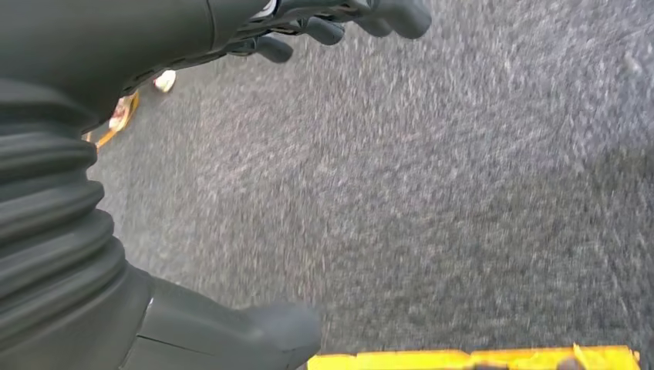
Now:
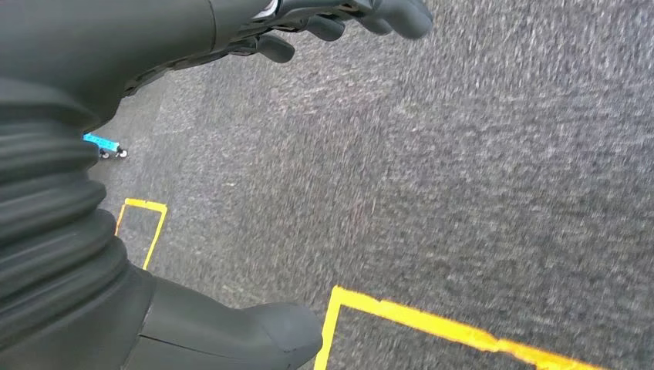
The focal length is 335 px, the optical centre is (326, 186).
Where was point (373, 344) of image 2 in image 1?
out of view
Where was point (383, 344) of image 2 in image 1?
out of view
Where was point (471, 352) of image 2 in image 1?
out of view
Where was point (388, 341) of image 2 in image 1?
out of view
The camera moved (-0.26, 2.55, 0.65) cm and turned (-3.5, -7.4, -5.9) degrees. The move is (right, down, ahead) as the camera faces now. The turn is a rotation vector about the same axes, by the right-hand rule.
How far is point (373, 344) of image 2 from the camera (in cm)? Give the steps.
Same point in image 1: out of view, so can't triangulate
Depth by eye ≈ 47.7 cm
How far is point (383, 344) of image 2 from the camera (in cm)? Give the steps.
Same point in image 1: out of view, so can't triangulate
Depth by eye ≈ 46.8 cm
